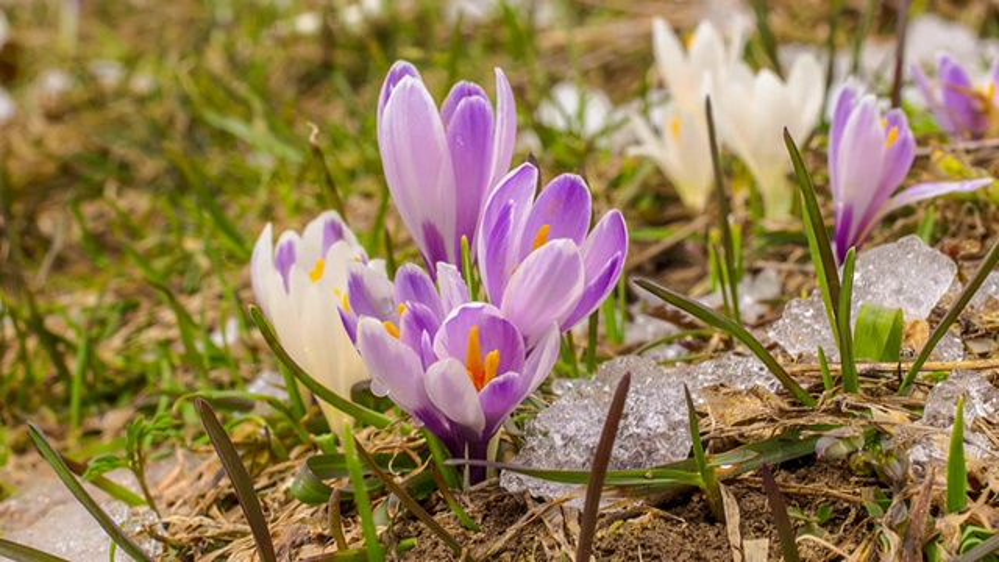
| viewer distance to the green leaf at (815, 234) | 13.7 in |
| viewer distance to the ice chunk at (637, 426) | 13.6 in |
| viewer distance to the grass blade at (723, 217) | 16.1 in |
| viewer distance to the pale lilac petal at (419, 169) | 13.6 in |
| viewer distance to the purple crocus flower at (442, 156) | 13.6 in |
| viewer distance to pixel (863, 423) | 13.1 in |
